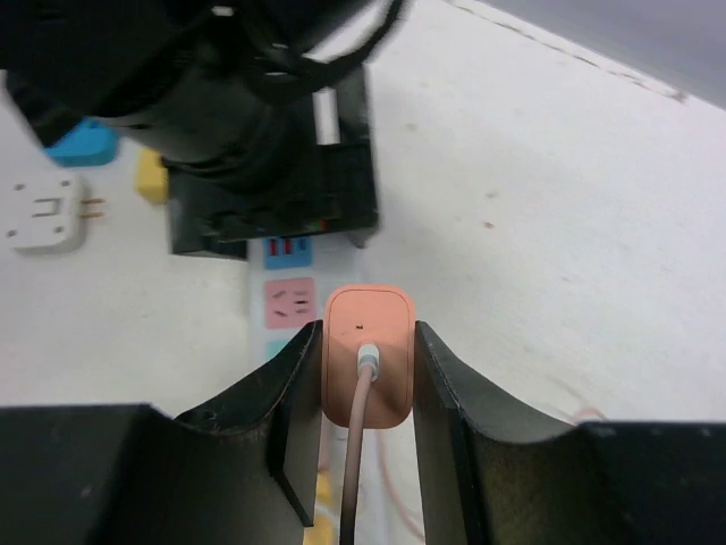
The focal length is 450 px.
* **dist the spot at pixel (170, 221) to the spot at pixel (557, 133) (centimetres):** 31.4
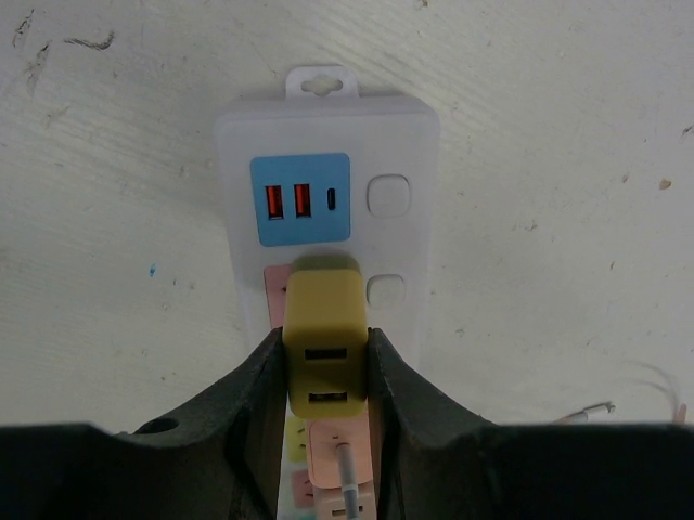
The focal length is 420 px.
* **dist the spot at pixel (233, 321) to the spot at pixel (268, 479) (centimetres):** 12.5
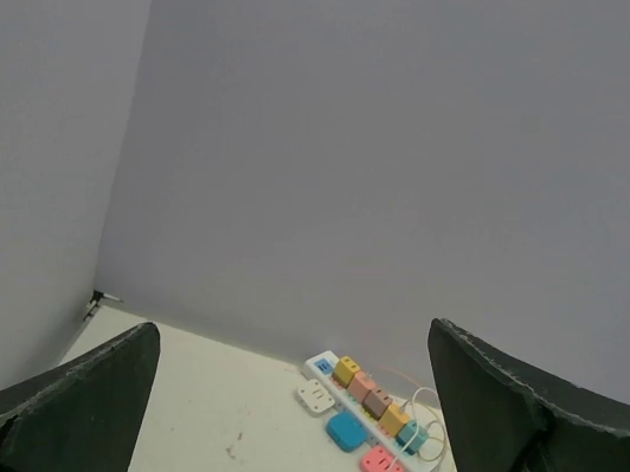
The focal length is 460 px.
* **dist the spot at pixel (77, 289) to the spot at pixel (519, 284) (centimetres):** 81.5
